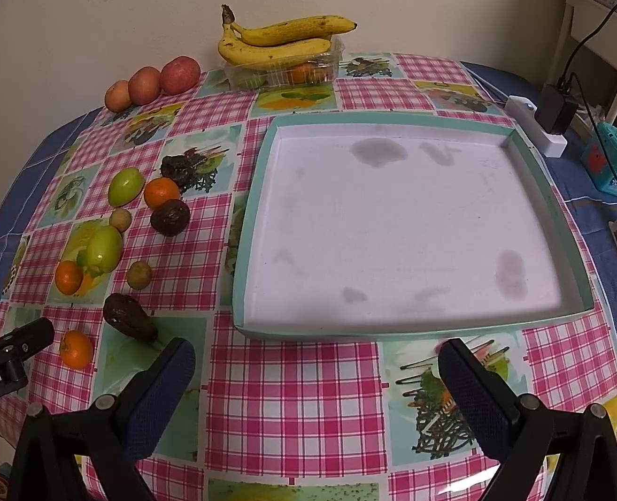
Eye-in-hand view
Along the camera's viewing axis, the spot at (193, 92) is 43.8 centimeters out.
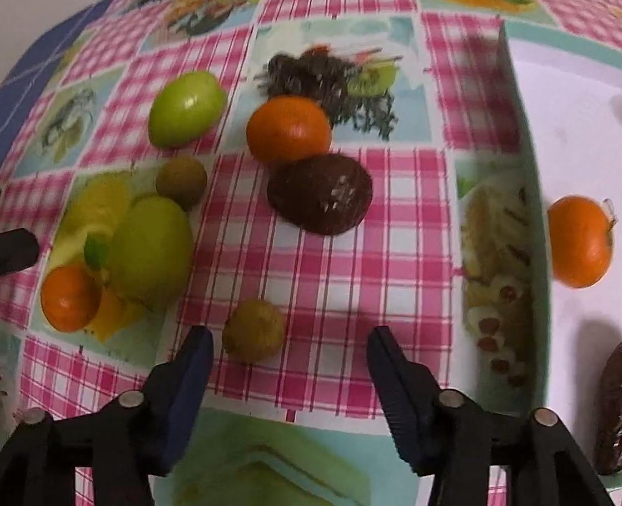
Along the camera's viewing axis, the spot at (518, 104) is 12.7 centimeters out.
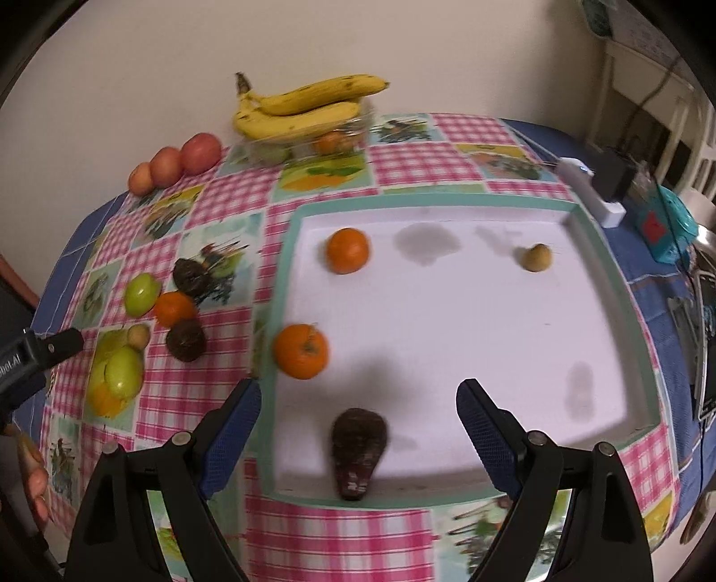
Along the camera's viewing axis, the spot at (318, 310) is 20.7 centimeters out.
